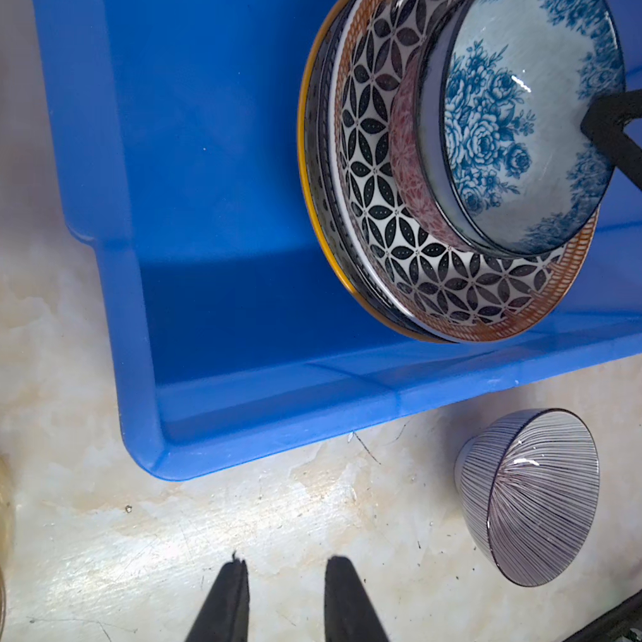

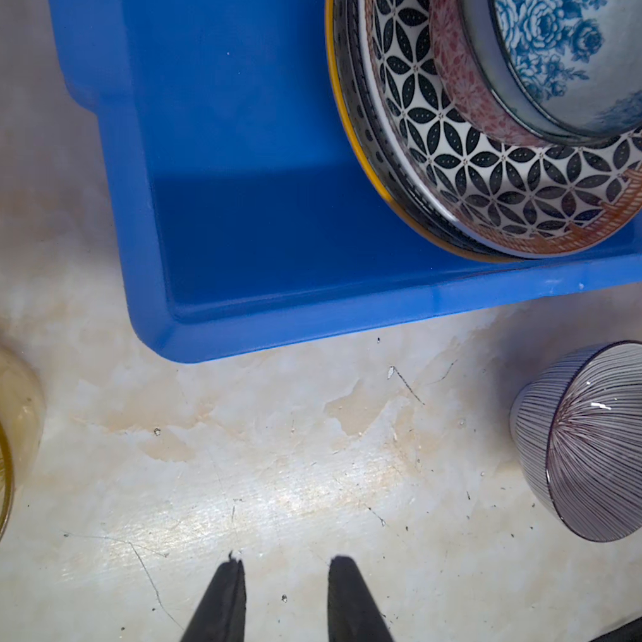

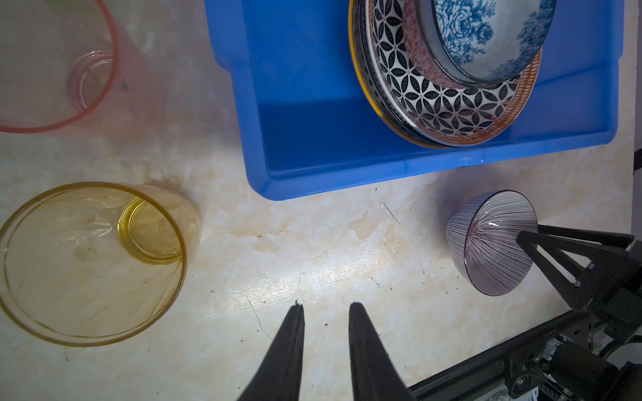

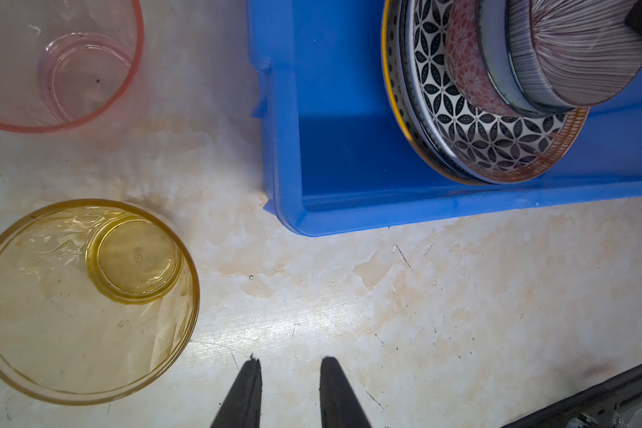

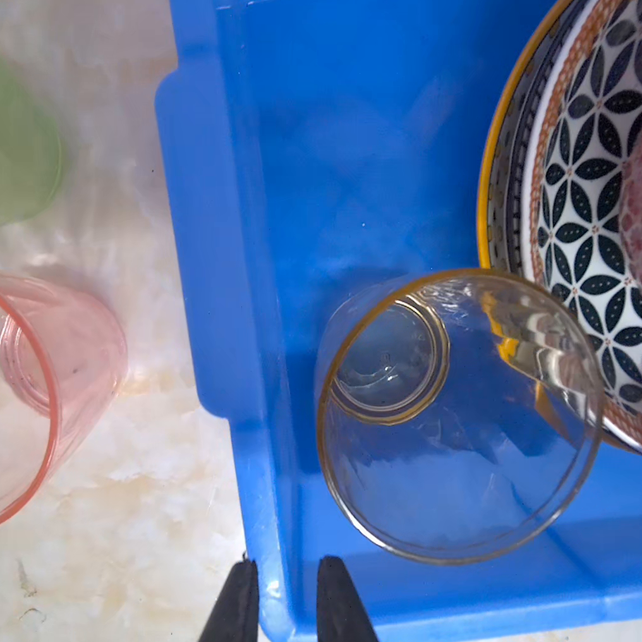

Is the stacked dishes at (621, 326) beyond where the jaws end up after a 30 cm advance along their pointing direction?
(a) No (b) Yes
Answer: (a) No
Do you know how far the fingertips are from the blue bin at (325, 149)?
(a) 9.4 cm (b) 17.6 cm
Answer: (b) 17.6 cm
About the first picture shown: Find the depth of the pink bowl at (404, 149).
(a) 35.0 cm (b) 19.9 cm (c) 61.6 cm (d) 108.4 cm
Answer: (b) 19.9 cm
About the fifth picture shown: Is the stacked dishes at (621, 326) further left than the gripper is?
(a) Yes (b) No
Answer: (b) No
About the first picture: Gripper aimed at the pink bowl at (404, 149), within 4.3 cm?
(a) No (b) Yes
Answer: (a) No
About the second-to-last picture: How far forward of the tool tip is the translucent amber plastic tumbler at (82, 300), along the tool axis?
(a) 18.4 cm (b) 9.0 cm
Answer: (b) 9.0 cm
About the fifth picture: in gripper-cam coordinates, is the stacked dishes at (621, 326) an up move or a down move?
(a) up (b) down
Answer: (a) up
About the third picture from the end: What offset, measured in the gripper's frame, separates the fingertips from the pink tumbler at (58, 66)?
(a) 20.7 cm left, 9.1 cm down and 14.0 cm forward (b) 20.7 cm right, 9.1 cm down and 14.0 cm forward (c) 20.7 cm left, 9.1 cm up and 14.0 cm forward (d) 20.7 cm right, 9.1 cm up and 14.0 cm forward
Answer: (c) 20.7 cm left, 9.1 cm up and 14.0 cm forward
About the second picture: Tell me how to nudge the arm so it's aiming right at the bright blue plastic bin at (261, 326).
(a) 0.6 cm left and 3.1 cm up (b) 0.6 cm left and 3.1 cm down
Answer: (a) 0.6 cm left and 3.1 cm up
